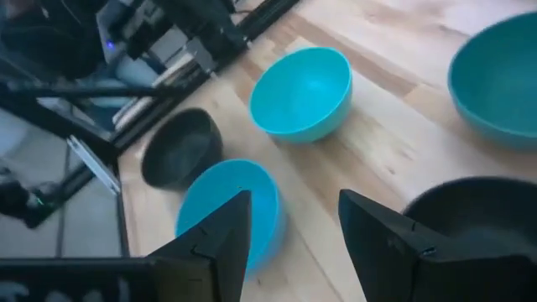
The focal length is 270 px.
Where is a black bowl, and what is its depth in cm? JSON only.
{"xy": [185, 147], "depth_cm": 49.2}
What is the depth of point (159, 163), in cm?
47.5
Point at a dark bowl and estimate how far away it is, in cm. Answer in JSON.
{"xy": [478, 210], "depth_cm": 23.6}
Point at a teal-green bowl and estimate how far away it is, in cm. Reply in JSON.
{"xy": [492, 68], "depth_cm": 29.9}
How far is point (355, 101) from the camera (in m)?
0.408
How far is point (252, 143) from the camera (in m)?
0.464
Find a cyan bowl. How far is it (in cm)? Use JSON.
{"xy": [303, 89], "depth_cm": 44.0}
